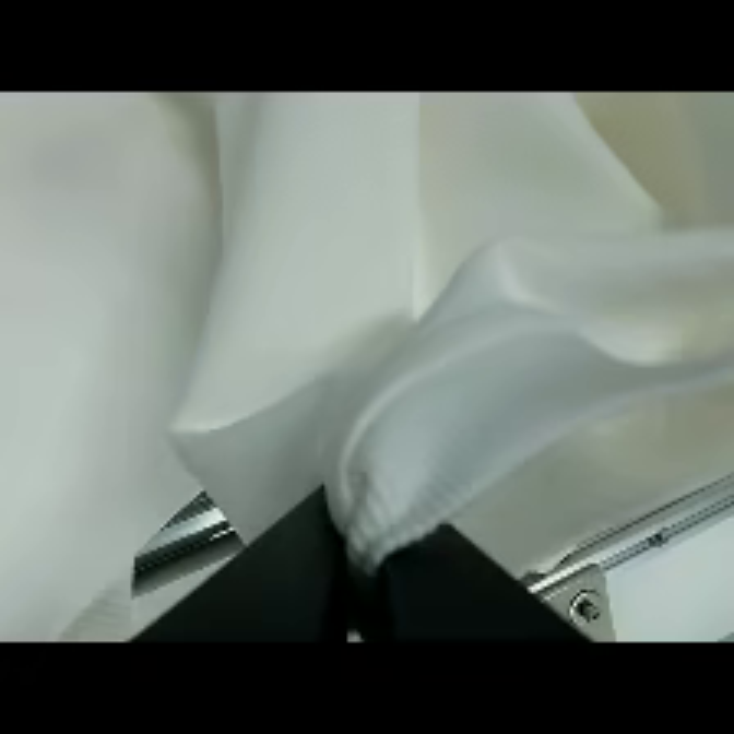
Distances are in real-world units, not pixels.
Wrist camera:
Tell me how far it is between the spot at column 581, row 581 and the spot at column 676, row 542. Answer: That's roughly 0.065 metres.
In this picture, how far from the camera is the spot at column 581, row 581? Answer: It's roughly 0.374 metres from the lens.
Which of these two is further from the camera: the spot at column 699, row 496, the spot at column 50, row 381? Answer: The spot at column 699, row 496 is deeper.
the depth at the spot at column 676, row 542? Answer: Roughly 0.402 metres.
